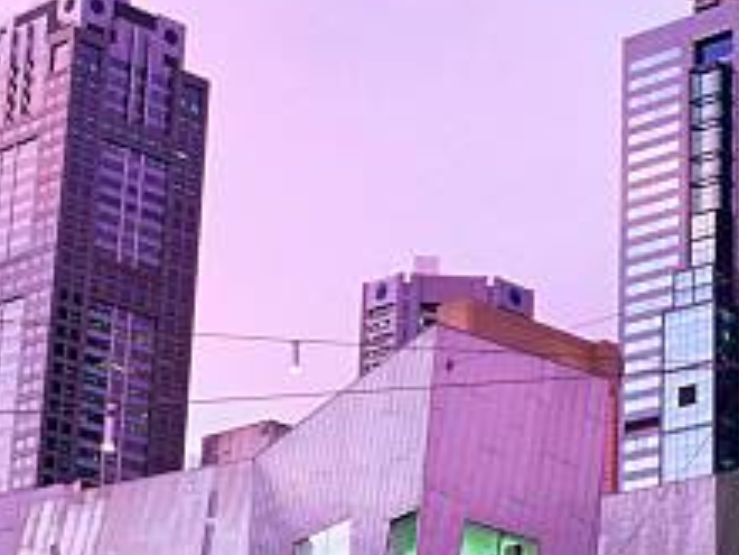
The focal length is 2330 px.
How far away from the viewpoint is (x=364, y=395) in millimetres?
53453

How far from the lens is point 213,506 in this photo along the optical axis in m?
59.9

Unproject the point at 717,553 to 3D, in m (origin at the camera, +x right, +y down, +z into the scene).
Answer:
(8.44, 6.70, 55.96)

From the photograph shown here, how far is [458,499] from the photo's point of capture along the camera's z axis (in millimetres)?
50611

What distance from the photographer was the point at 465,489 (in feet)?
167

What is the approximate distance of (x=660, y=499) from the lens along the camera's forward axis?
57122mm

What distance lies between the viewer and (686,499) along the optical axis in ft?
187

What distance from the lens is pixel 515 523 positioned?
5213 cm

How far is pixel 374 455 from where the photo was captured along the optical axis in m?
52.3

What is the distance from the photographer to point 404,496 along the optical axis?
166ft

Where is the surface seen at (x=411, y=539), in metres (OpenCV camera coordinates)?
(0.90, 5.64, 49.91)

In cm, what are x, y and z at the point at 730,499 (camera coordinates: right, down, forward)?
(880, 541, 5620)
